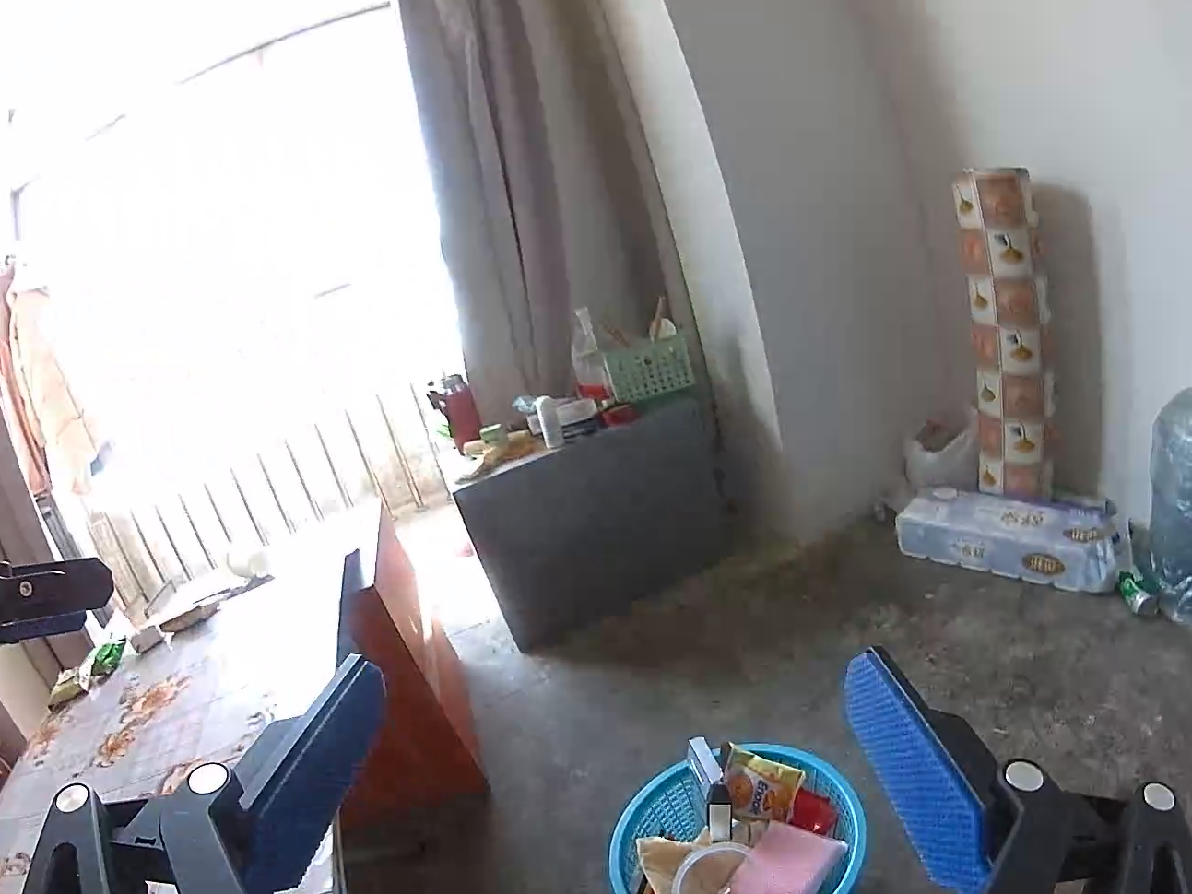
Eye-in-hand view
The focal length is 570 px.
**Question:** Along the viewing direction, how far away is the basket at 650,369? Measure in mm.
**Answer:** about 1233mm

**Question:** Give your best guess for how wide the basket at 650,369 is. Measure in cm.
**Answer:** about 12.4cm

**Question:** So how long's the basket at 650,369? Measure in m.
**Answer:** about 0.187m

